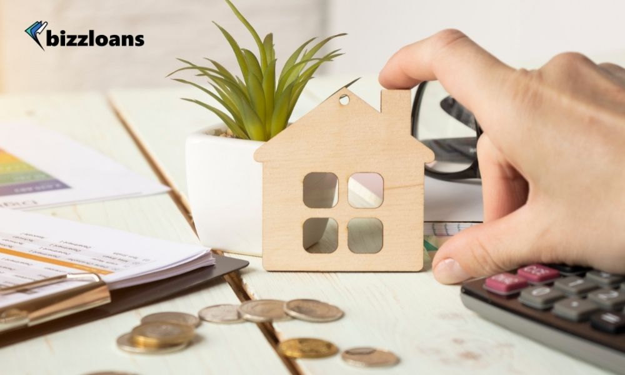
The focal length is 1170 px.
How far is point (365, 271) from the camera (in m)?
0.48
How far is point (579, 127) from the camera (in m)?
0.42
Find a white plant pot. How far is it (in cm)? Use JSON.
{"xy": [234, 192], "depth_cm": 49.2}
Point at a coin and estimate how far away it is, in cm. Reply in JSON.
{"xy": [137, 349], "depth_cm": 40.3}
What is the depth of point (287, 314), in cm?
43.3
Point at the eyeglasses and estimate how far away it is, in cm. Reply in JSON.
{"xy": [445, 133], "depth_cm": 69.4}
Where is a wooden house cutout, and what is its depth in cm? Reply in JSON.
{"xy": [343, 160], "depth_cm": 47.6}
